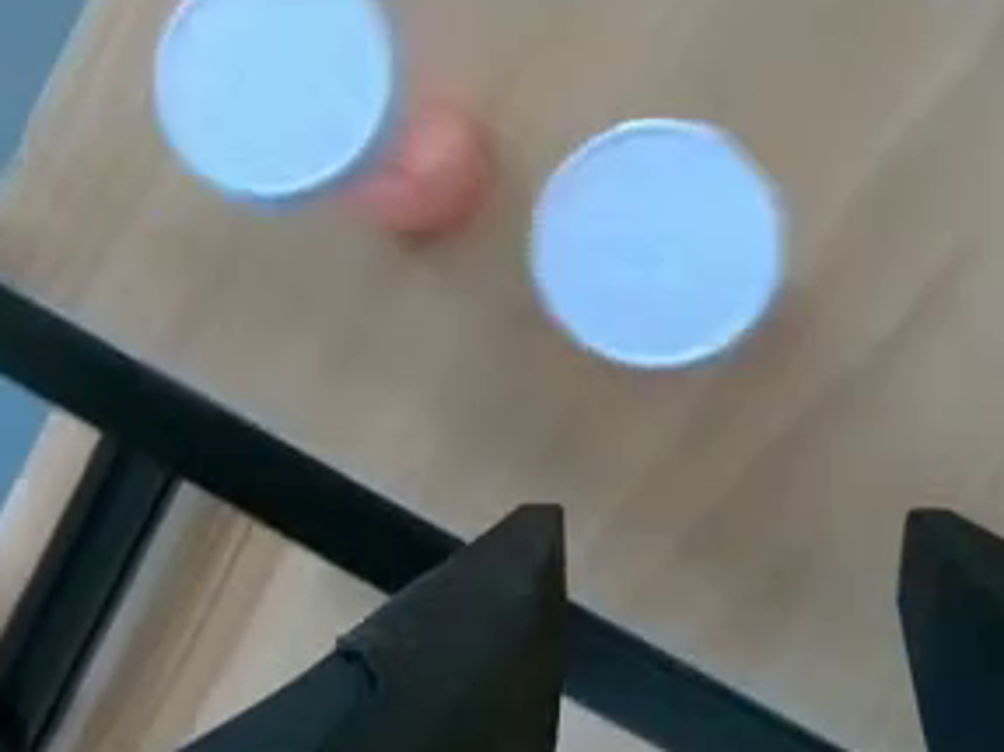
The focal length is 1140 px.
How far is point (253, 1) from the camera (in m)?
0.123
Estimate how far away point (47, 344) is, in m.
0.155
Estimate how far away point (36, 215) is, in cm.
18.7
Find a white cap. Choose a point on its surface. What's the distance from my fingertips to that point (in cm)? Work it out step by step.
Where the fingertips would meet: at (756, 564), depth ~ 11.0 cm
White cap: at (274, 57), depth ~ 12.3 cm
Forward = object depth - fingertip depth = 12.3 - 11.0 = 1.3 cm
Right of the fingertips ~ -5.1 cm
Down from the fingertips ~ -5.3 cm
Distance = sqrt(forward**2 + right**2 + down**2) = sqrt(1.3**2 + (-5.1)**2 + (-5.3)**2) = 7.5 cm
